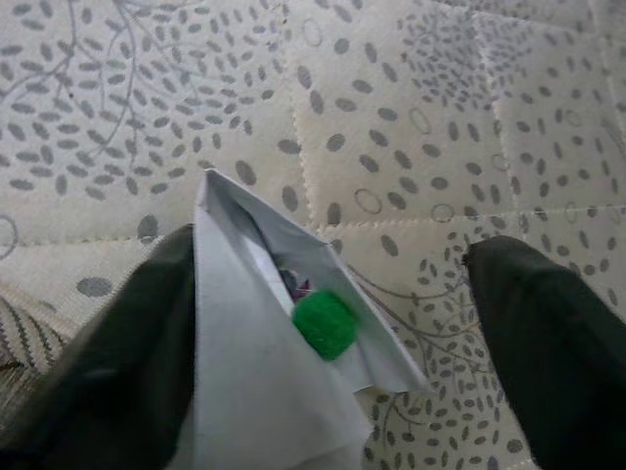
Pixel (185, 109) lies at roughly 13 cm from the camera.
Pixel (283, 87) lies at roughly 14 cm from the camera.
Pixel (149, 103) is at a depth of 13 cm.
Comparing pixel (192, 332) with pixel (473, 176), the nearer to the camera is pixel (192, 332).
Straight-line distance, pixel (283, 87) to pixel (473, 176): 9 cm.
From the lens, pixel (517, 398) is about 8 cm away.
